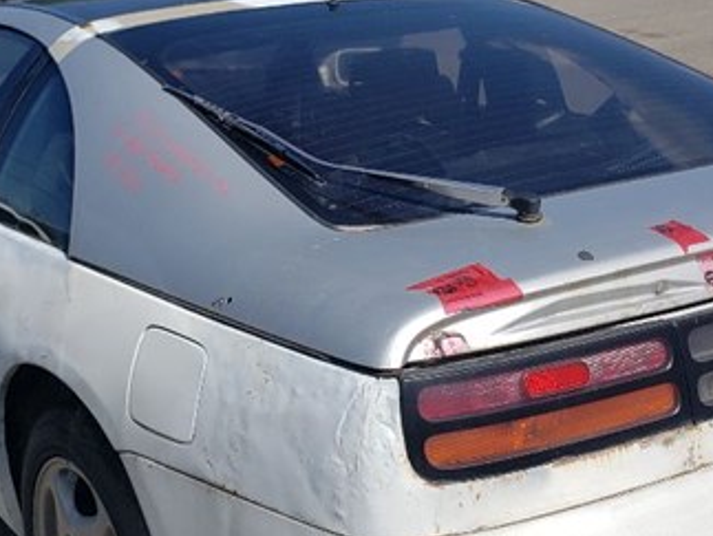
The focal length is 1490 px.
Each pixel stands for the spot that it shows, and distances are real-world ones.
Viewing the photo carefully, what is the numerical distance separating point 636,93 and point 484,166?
2.31 feet

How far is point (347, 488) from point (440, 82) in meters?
1.39

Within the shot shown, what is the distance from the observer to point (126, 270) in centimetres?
292

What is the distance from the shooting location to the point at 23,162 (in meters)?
3.47

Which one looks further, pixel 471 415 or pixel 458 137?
pixel 458 137

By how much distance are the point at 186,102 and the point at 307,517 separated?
3.69 ft

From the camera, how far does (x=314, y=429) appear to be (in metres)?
2.41

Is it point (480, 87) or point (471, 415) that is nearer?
point (471, 415)

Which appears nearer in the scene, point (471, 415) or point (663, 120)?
point (471, 415)

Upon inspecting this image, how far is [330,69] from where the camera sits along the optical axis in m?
3.44

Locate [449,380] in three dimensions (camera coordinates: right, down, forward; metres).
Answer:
(0.15, 0.18, 2.37)

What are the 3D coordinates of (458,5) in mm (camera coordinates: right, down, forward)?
(272, -705, 3988)

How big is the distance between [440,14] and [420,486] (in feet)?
5.97

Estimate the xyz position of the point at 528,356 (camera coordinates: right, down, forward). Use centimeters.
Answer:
(28, 14, 242)

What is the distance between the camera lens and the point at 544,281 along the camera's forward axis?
2501mm

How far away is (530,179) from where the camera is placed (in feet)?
9.97

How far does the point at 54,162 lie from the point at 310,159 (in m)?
0.68

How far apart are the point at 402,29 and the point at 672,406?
59.5 inches

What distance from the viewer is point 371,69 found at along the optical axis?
11.4 ft

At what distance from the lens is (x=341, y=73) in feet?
11.3

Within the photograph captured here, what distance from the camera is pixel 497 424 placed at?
2.39m
